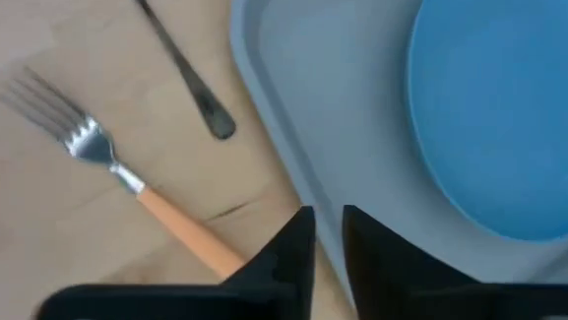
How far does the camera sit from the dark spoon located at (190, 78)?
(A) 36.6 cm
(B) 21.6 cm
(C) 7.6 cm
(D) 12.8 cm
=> B
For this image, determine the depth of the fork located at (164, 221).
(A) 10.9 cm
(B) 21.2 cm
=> B
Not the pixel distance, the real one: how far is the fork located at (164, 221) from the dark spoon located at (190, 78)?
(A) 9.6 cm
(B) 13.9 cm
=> A
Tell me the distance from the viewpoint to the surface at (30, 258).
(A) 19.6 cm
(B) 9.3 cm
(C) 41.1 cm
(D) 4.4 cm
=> A
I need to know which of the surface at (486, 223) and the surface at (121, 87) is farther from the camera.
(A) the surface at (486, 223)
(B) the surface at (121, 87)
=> A
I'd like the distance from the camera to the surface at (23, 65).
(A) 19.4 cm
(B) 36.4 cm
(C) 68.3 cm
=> A
